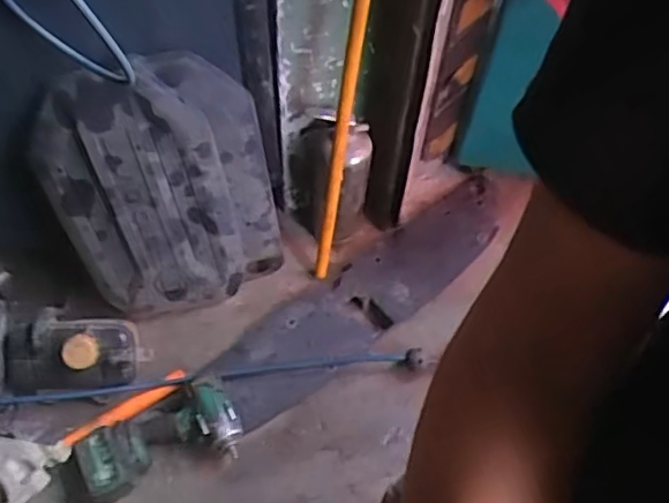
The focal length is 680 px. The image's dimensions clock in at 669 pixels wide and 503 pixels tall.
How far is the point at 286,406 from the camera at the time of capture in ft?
4.699

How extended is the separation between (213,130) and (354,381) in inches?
23.76

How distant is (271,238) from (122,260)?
1.017 ft

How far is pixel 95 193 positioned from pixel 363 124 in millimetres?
530

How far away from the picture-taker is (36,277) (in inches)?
57.18

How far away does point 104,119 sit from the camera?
1.079 m

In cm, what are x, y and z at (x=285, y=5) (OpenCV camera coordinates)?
(-8.2, -41.0, 113.6)

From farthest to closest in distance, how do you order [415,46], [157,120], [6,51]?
[415,46], [157,120], [6,51]

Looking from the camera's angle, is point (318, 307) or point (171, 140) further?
point (318, 307)

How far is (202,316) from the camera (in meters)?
1.515

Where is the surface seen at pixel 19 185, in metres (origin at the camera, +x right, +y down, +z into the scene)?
(-0.556, -0.117, 1.202)

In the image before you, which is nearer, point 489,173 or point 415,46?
point 415,46

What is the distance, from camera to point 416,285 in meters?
1.546

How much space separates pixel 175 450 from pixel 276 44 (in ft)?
2.627

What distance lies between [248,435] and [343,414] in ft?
0.643

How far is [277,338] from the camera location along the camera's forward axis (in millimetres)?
1451

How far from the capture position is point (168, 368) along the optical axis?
4.708ft

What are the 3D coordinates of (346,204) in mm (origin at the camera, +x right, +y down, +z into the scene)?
(27, -104, 1513)

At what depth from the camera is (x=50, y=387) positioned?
55.10 inches

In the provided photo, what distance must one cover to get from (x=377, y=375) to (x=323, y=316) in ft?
0.559

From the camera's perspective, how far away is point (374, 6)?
3.671 ft

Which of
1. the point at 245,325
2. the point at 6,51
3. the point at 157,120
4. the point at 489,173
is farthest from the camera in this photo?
the point at 489,173

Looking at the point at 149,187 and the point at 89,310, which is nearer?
the point at 149,187
